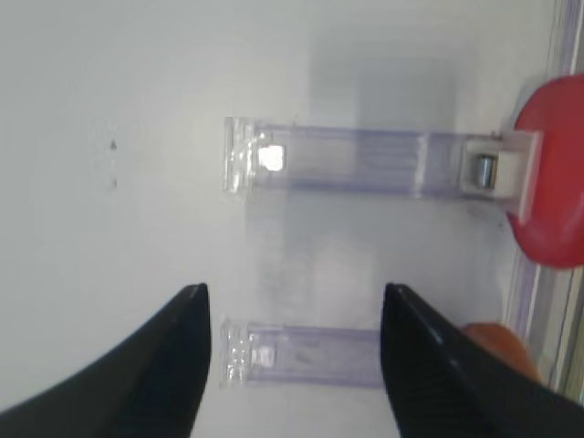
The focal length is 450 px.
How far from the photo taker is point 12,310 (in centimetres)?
26.3

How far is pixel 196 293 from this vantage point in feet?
0.354

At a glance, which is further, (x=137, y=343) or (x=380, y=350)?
(x=380, y=350)

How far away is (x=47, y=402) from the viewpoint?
0.066 meters

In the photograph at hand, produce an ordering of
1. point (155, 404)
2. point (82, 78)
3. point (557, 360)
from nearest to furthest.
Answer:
point (155, 404)
point (82, 78)
point (557, 360)

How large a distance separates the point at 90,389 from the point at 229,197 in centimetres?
18.1

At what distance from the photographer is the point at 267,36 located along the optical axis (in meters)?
0.233

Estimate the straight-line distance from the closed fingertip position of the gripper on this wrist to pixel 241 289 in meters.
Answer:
0.143

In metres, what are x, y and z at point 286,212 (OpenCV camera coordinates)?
(-0.003, 0.007, 0.250)

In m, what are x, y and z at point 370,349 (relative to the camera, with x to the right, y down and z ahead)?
(0.045, 0.088, 0.263)

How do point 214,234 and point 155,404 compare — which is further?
point 214,234

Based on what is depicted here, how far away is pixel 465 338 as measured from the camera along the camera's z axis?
0.090 m

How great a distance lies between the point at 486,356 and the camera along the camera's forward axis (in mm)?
83

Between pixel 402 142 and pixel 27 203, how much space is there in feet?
0.687

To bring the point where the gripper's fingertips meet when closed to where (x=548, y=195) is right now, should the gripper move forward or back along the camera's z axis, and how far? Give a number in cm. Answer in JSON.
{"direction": "forward", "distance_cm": 6.6}

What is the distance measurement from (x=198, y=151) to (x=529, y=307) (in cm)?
20.7

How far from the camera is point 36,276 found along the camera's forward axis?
0.259 meters

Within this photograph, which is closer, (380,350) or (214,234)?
(380,350)

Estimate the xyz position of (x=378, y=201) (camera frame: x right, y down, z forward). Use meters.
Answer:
(0.047, 0.001, 0.247)

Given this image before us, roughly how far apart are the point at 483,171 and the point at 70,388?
0.197 meters

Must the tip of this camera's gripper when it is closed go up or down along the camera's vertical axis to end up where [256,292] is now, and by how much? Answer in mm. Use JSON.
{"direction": "down", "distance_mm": 26}

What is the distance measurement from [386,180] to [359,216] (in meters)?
0.025

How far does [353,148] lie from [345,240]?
0.171 ft

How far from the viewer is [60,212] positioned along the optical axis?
252 millimetres

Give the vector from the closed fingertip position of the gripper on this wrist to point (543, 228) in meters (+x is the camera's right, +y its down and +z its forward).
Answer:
(0.106, -0.015, 0.072)

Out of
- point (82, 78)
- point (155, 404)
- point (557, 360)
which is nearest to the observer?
point (155, 404)

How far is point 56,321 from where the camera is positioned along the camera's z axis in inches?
10.40
